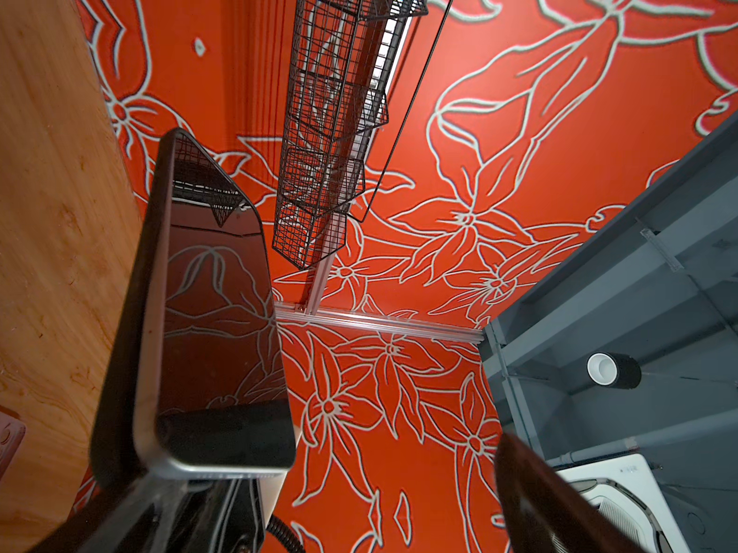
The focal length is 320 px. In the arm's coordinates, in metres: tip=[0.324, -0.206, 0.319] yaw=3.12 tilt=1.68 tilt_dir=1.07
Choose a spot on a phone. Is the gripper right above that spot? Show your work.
Phone: pixel (214, 428)
Spot straight below the gripper: (117, 448)
Error right in the picture ~ -0.010 m, ignoring height (the point only appears right of the landing spot because of the viewpoint)
Error up in the picture ~ -0.006 m, ignoring height (the point only appears above the landing spot because of the viewpoint)
Picture right, in the arm's axes = (cos(yaw), sin(yaw)) = (cos(3.12), sin(3.12)) = (-1.000, 0.022)
Picture up, in the arm's axes = (-sin(yaw), cos(yaw)) = (-0.022, -1.000)
Move = error right * picture right + error up * picture up = -0.010 * (-1.000, 0.022) + (-0.006) * (-0.022, -1.000) = (0.010, 0.006) m
Target = tip + move = (0.324, -0.206) + (0.010, 0.006) = (0.334, -0.200) m
Distance to move = sqrt(0.010**2 + 0.006**2) = 0.012 m
Lined up (within 0.02 m)? 0.012 < 0.02, so yes
